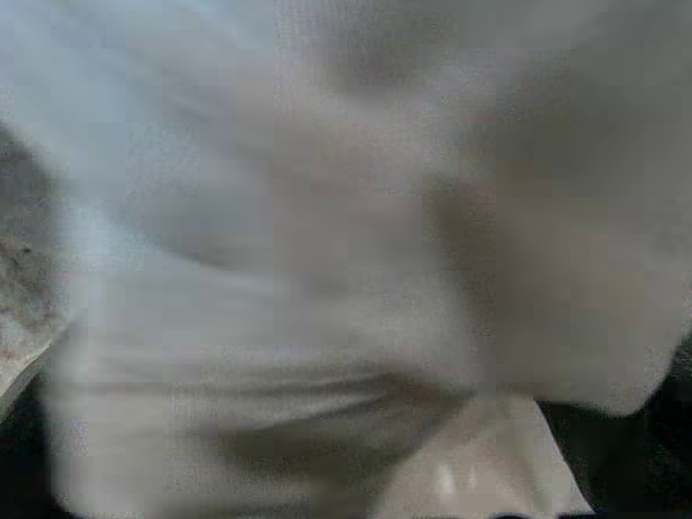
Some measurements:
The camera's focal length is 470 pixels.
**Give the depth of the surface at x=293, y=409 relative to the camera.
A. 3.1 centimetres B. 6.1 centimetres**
B

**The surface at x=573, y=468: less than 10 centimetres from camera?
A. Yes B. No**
A

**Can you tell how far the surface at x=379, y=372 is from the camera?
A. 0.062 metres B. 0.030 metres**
A

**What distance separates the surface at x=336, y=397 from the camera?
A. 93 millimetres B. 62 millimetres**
B

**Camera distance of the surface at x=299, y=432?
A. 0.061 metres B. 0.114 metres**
A

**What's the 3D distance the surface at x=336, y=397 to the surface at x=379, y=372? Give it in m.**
0.007 metres

